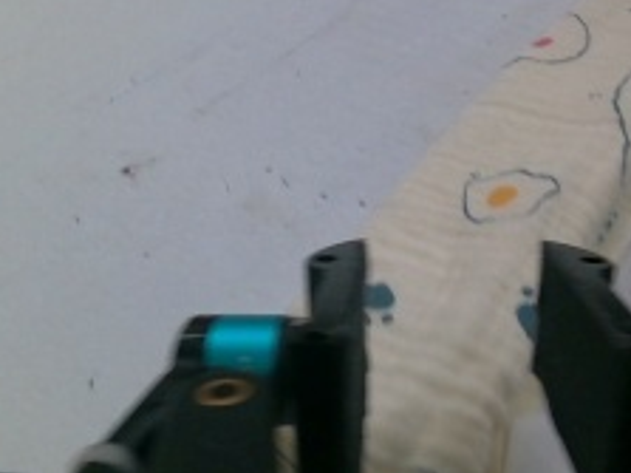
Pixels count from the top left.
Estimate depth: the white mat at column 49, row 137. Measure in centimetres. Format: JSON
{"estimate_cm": 25.6}
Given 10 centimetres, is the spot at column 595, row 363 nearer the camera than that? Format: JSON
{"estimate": true}
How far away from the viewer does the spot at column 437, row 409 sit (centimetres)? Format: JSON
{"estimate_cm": 11.4}
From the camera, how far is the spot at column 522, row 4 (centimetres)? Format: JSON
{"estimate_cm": 32.9}
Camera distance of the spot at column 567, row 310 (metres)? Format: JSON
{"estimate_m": 0.087}
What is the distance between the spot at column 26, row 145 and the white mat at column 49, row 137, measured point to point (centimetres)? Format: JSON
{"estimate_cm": 0.9}
